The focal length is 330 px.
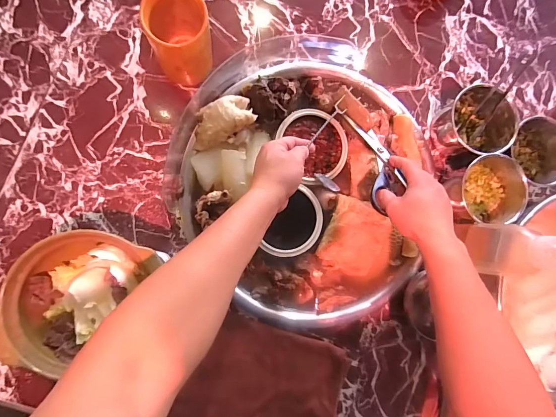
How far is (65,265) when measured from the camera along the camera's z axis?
45.6 cm

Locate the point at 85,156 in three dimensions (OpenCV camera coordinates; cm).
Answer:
(-29.7, -8.0, 51.9)

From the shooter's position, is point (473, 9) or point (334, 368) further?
point (473, 9)

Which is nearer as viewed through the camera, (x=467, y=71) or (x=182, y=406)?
(x=182, y=406)

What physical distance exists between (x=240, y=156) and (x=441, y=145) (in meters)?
0.37

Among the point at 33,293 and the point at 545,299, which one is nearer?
the point at 33,293

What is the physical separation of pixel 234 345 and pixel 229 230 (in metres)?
0.25

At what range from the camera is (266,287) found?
535mm

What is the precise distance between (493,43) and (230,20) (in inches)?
19.97

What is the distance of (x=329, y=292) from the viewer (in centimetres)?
55.5

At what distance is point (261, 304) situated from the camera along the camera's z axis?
53.9cm

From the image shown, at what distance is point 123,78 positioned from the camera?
1.750 ft

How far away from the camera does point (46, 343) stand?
433 millimetres

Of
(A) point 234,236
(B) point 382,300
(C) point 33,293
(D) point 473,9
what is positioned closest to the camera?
(A) point 234,236

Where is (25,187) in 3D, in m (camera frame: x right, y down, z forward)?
(-0.380, -0.031, 0.507)

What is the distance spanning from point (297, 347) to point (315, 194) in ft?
0.83

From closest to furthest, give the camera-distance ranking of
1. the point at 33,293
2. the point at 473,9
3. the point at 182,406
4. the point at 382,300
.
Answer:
the point at 33,293 → the point at 182,406 → the point at 382,300 → the point at 473,9

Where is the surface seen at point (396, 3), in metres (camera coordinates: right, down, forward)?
(0.222, -0.382, 0.609)

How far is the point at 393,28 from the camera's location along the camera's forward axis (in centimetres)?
60.5

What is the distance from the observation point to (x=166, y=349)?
292 millimetres

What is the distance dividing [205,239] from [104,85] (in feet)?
1.12

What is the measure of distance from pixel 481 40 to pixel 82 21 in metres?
0.71

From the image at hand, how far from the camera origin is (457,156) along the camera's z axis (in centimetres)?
60.4
